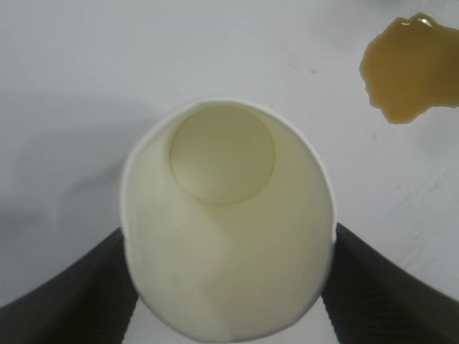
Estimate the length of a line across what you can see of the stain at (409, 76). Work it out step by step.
True size ≈ 6.9 cm
Opposite edges: (409, 18), (409, 122)
Size in the image = 122 - 18 = 104 px
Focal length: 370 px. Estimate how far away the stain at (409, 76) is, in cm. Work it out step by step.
Distance = focal length × true size / size in the image = 370 × 6.9 / 104 = 24.5 cm
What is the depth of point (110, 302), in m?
0.10
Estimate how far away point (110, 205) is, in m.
0.27
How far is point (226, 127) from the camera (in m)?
0.17
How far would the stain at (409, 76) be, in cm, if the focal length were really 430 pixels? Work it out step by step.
Distance = focal length × true size / size in the image = 430 × 6.9 / 104 = 28.5 cm
